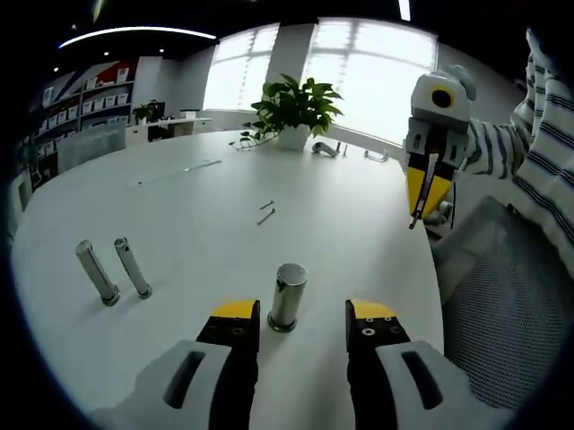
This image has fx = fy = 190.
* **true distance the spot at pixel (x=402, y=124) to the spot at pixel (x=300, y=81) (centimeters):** 150.4
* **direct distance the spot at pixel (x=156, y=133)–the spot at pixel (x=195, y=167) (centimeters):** 356.3
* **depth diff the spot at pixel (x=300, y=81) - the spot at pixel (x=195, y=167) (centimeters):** 175.0
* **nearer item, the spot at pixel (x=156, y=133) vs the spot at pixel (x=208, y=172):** spot at pixel (x=208, y=172)
